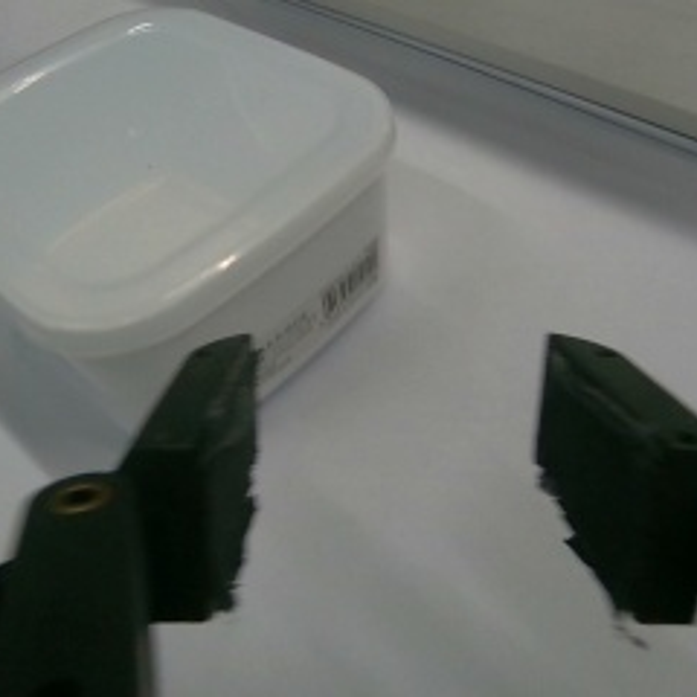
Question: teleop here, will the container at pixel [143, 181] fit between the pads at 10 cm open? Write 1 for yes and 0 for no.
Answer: 0

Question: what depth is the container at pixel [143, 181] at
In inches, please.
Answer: From the lens, the container at pixel [143, 181] is about 6.6 in away.

